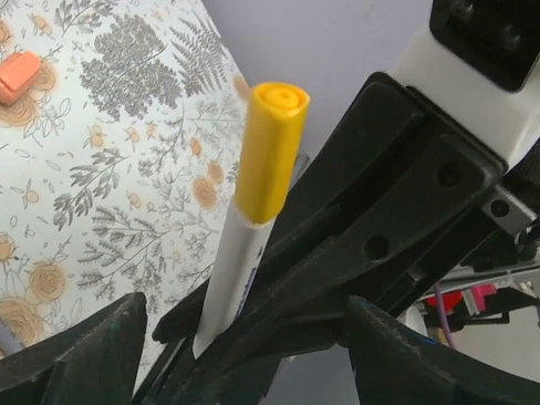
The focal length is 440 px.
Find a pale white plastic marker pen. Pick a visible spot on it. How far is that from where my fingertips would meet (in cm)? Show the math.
Where the fingertips would meet: at (244, 304), depth ≈ 14.9 cm
Pale white plastic marker pen: at (277, 110), depth ≈ 8.2 cm
Ahead = object depth - fingertip depth = 8.2 - 14.9 = -6.7 cm
Right of the fingertips ≈ 0.7 cm
Down from the fingertips ≈ -4.5 cm
Straight-line distance = √(ahead² + right² + down²) = √((-6.7)² + 0.7² + (-4.5)²) = 8.1 cm
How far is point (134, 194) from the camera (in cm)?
40.4
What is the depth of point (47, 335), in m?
0.304
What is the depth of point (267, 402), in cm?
49.4
